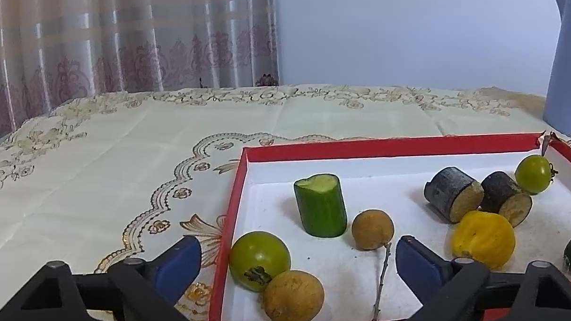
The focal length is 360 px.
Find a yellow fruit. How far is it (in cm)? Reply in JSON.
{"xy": [485, 237], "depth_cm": 19.8}
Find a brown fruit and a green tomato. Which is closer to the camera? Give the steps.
Brown fruit: pixel (293, 299), depth ≈ 16.2 cm
Green tomato: pixel (259, 256), depth ≈ 18.2 cm
Compare the depths: 16.2 < 18.2
Answer: brown fruit
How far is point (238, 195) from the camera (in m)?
0.251
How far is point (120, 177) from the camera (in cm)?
32.9
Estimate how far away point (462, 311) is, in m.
0.070
